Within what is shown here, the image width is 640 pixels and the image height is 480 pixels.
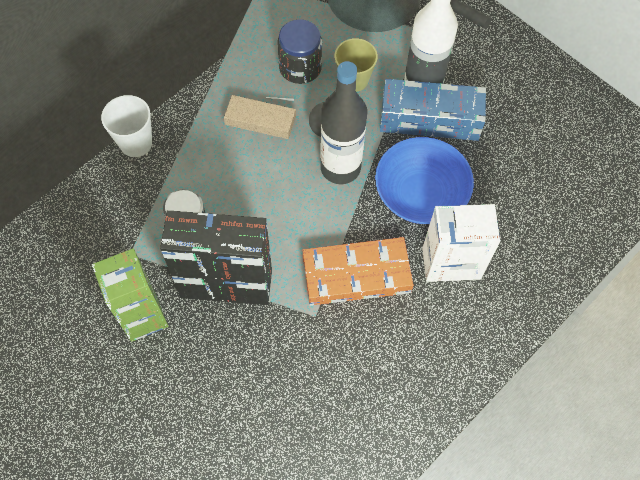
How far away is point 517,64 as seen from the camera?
164.2 cm

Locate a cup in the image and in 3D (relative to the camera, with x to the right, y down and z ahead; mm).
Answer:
(358, 56), at (74, -353, 1600)

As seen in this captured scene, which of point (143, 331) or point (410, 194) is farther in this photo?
point (410, 194)

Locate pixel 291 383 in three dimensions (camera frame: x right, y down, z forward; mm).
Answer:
(-47, 237, 1375)

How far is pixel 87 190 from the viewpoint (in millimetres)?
1518

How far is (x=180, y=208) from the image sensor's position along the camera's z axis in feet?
4.483

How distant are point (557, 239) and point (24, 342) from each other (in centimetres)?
94.3

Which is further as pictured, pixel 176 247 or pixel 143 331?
pixel 143 331

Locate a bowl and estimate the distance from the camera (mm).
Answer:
(423,178), 1531 mm

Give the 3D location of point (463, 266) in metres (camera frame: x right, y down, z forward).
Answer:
(0.241, 0.044, 1.394)

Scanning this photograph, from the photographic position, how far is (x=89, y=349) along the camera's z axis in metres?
1.395

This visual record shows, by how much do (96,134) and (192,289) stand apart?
83.7cm

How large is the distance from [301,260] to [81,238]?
1.292 feet

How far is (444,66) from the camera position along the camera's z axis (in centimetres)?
151.7

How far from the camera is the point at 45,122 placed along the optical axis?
1.889 m

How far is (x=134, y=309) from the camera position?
4.229 feet

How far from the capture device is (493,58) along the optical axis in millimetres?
1647

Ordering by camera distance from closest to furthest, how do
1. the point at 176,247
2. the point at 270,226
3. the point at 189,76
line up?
the point at 176,247, the point at 270,226, the point at 189,76

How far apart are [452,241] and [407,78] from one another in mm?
414
